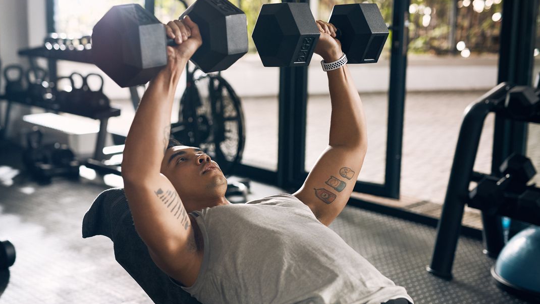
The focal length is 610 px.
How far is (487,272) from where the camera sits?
241 cm

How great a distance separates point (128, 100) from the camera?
7.16 metres

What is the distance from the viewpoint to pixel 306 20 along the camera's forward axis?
1.14 meters

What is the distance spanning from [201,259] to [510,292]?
4.84 feet

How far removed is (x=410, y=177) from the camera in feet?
12.7

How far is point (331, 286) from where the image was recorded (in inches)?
43.2

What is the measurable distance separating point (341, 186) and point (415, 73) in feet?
20.3

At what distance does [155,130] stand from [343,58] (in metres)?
0.50

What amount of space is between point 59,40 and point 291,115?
163 centimetres

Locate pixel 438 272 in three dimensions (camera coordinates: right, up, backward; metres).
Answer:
(0.65, -0.47, -2.36)

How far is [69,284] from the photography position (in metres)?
2.23

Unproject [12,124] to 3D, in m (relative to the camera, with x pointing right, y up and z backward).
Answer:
(-2.09, 0.22, -4.93)

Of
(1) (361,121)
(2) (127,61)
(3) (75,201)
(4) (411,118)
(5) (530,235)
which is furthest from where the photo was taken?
(4) (411,118)

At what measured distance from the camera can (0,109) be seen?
4940 mm

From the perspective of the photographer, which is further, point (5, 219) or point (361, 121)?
point (5, 219)

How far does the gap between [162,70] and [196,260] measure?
391mm

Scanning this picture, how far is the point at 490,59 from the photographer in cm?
823

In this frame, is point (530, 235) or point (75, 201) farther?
point (75, 201)

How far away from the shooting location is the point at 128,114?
6359mm

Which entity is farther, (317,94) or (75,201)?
(317,94)

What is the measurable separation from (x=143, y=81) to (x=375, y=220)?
2245 millimetres

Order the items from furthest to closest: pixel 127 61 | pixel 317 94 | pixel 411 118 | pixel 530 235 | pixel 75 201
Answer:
pixel 411 118, pixel 317 94, pixel 75 201, pixel 530 235, pixel 127 61

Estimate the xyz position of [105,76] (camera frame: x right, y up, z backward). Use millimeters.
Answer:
(-1520, 696, -5611)
